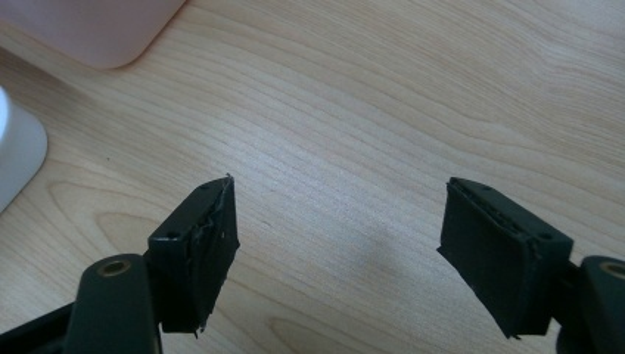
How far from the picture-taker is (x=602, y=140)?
156 millimetres

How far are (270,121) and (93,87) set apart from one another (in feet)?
0.30

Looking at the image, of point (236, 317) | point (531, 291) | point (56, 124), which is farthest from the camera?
point (56, 124)

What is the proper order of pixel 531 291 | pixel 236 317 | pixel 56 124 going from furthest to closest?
pixel 56 124 > pixel 236 317 > pixel 531 291

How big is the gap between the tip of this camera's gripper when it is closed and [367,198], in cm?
3.6

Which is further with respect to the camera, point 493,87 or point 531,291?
point 493,87

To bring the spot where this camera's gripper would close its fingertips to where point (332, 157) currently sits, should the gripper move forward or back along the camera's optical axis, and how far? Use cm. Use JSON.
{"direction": "forward", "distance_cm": 3.8}

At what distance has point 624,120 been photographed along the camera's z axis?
0.522 ft

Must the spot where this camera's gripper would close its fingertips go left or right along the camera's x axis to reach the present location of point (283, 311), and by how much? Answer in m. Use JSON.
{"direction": "left", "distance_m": 0.020}

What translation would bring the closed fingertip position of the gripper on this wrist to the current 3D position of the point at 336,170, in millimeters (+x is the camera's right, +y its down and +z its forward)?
(3, -12, 36)

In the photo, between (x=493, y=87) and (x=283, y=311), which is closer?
(x=283, y=311)

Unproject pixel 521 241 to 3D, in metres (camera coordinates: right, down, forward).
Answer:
(0.044, 0.013, 0.067)

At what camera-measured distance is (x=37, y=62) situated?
0.530 feet

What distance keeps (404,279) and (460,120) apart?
82 millimetres

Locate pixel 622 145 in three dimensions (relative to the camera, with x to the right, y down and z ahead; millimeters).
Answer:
(152, -16, 155)

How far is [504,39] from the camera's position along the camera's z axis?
0.17 metres

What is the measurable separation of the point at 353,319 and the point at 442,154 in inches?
3.36

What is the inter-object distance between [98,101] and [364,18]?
143mm

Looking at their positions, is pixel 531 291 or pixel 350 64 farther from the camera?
pixel 350 64

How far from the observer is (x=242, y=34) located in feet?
0.55

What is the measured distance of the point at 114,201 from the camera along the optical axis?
142 millimetres

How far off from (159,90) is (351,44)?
0.329 feet

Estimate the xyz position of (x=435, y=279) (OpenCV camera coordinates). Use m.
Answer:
(0.053, 0.043, 0.135)

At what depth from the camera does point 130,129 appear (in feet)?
0.50

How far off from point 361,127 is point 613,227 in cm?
12.2

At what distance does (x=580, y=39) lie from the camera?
0.17 m

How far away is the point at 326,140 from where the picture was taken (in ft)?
0.50
